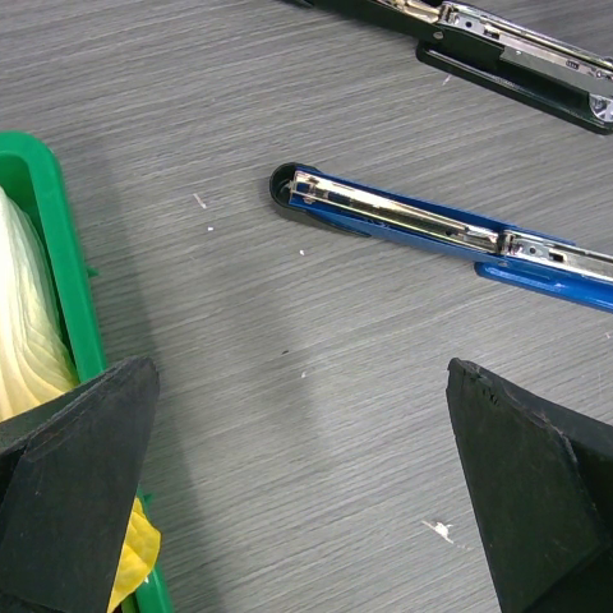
In the photo, does the blue stapler seen at (510, 254) appear to the left of the hand?
(a) No
(b) Yes
a

The blue stapler seen at (510, 254): how far in front of the fingers, along the direction the hand points?
(a) 13cm
(b) 60cm
(c) 28cm
a

